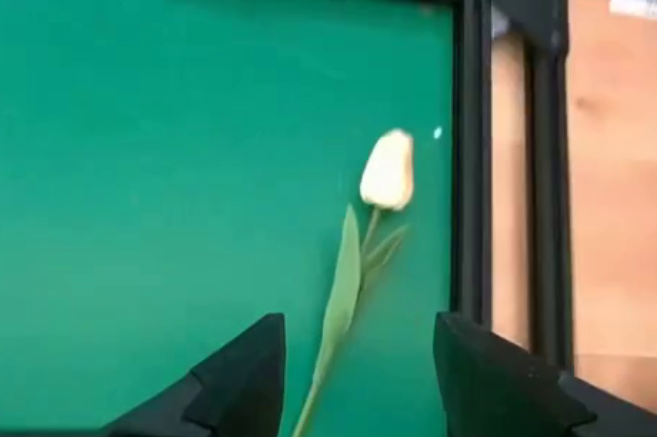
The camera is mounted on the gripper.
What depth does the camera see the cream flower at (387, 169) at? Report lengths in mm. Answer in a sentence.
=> The cream flower at (387, 169) has a depth from the camera of 296 mm.
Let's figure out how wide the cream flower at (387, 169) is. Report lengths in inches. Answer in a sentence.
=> Side to side, the width of the cream flower at (387, 169) is about 1.3 in.
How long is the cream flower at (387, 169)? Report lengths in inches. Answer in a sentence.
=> End to end, the cream flower at (387, 169) spans about 2.1 in.
